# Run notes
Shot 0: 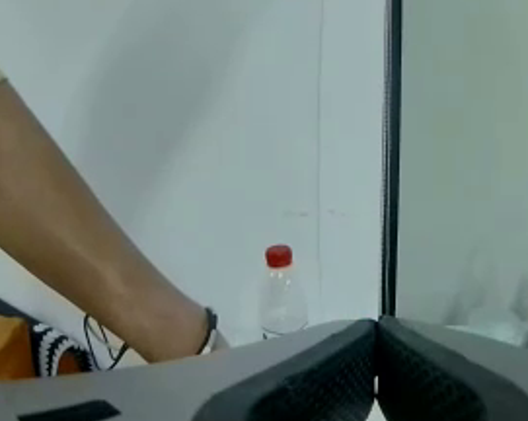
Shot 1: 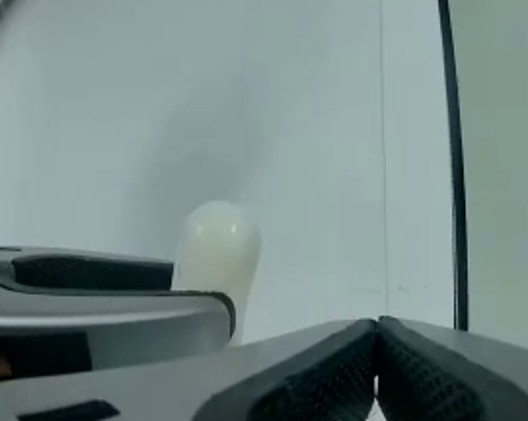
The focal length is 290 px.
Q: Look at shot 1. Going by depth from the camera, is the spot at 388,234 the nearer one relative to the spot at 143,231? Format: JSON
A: {"result": true}
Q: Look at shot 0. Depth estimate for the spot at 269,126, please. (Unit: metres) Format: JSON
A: {"result_m": 0.46}
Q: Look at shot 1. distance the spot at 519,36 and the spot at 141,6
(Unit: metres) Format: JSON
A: {"result_m": 0.99}
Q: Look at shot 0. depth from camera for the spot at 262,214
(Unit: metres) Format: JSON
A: {"result_m": 0.51}
